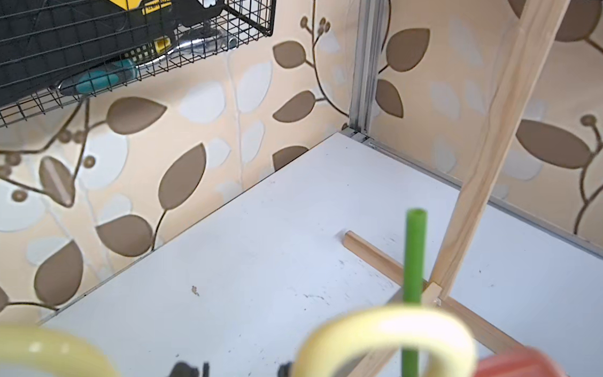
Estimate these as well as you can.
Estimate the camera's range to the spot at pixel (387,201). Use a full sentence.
The distance between the lens and the spot at pixel (387,201) is 63.7 cm.
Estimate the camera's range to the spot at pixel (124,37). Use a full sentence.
The distance between the lens and the spot at pixel (124,37) is 24.4 cm.
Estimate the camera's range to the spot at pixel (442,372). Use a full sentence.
The distance between the lens and the spot at pixel (442,372) is 7.2 cm.
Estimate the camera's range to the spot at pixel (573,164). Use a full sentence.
The distance between the lens and the spot at pixel (573,164) is 61.7 cm.
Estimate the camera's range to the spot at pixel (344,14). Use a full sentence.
The distance between the lens and the spot at pixel (344,14) is 67.2 cm.
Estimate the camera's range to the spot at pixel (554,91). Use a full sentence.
The distance between the lens and the spot at pixel (554,91) is 59.1 cm.
